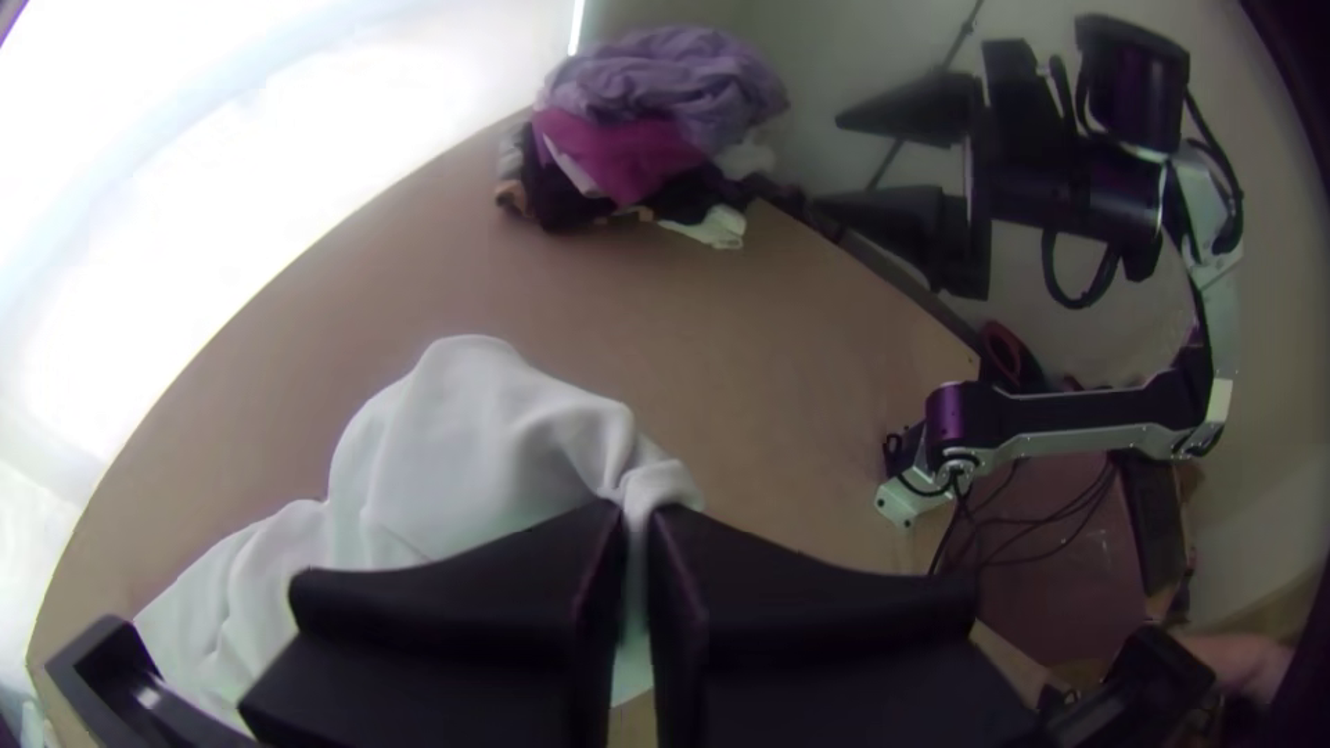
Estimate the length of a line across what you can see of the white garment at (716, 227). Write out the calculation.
True size ≈ 9.5 cm
Opposite edges: (664, 227), (746, 227)
Size in the image = 746 - 664 = 82 px
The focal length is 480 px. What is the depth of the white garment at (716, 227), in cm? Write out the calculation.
Depth = focal length × true size / size in the image = 480 × 9.5 / 82 = 55.6 cm
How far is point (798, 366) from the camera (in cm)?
47.4
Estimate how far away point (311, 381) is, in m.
0.37
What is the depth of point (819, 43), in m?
1.10
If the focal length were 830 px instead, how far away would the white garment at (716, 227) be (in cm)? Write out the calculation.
Depth = focal length × true size / size in the image = 830 × 9.5 / 82 = 96.2 cm
